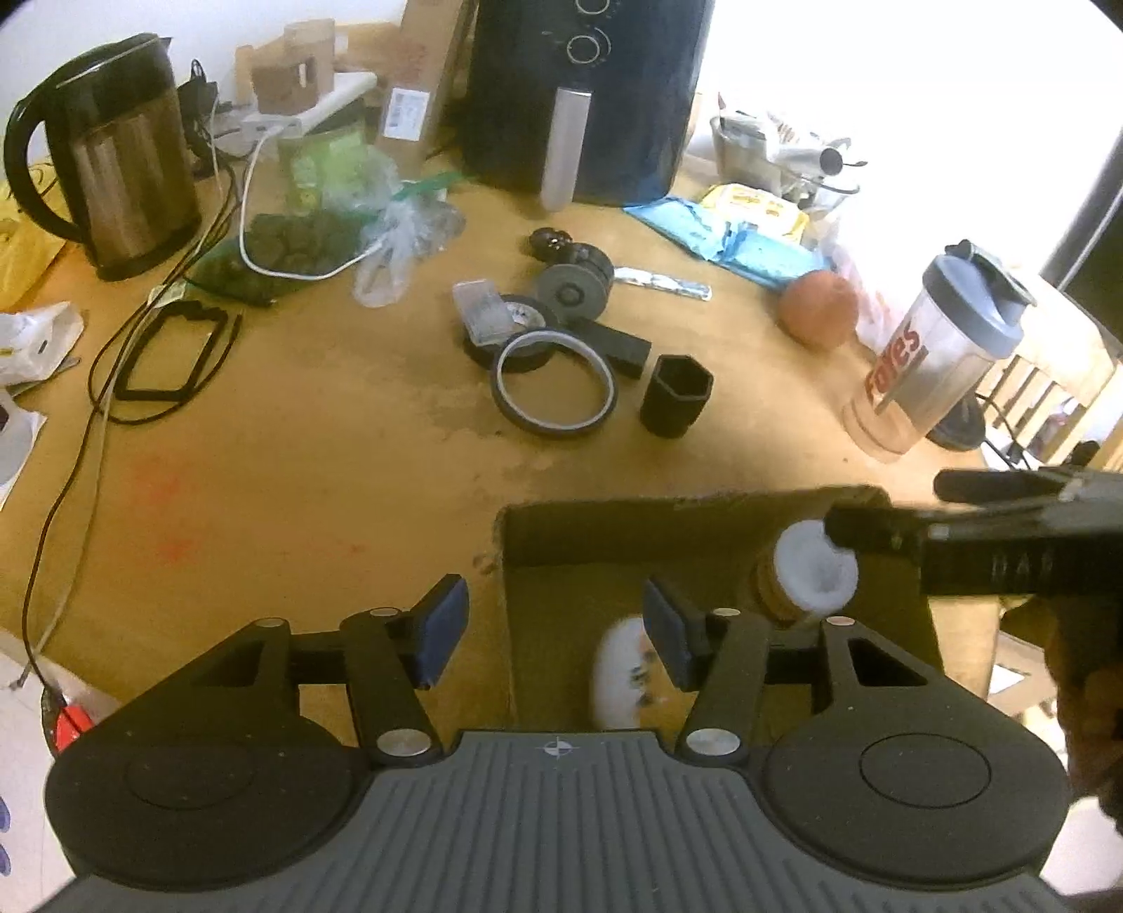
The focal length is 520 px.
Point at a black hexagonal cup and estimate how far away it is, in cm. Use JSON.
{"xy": [676, 395], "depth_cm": 32.9}
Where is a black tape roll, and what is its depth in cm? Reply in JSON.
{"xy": [526, 320], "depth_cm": 40.0}
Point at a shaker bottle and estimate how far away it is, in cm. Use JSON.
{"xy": [934, 359], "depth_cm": 30.0}
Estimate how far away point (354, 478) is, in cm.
31.6
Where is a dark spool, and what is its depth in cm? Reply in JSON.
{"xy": [573, 285], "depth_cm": 38.7}
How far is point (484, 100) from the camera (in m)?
0.452
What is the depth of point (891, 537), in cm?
15.6
